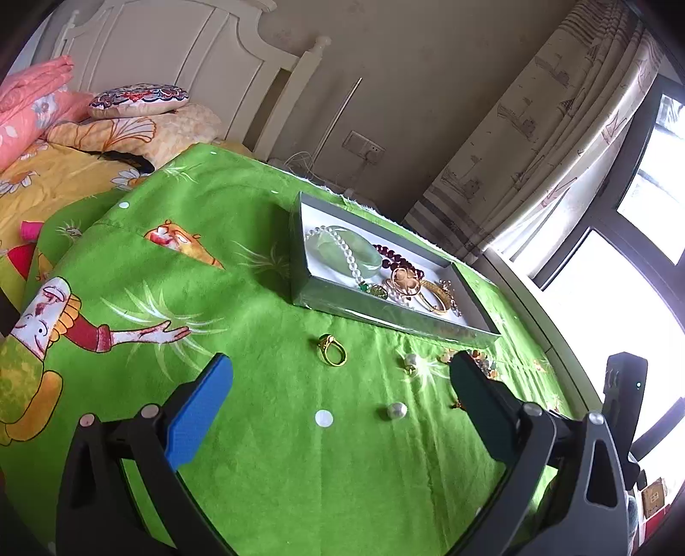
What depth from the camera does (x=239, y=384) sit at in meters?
0.14

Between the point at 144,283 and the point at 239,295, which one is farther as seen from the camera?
the point at 239,295

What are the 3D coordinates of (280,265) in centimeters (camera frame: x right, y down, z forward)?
(-5.5, -1.4, 23.5)

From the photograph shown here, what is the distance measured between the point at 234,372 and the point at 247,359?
1.3 cm

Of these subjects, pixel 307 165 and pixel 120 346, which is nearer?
pixel 120 346

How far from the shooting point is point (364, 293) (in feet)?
0.69

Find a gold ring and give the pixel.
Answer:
[332,349]

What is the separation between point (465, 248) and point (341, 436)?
30.79 inches

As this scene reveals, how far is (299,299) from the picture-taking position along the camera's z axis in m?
0.20

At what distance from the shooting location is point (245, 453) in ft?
0.35

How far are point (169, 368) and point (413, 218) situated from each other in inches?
38.41

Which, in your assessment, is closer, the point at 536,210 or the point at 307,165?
the point at 536,210

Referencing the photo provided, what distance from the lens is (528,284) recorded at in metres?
0.70

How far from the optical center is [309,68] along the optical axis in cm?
74.8

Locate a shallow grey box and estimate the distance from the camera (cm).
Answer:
(385,314), 23.3 cm

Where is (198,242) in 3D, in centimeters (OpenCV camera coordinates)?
(-12.0, -3.3, 19.7)

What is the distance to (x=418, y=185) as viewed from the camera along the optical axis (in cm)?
116.9

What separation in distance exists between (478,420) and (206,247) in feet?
0.71

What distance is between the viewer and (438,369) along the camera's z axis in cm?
24.1
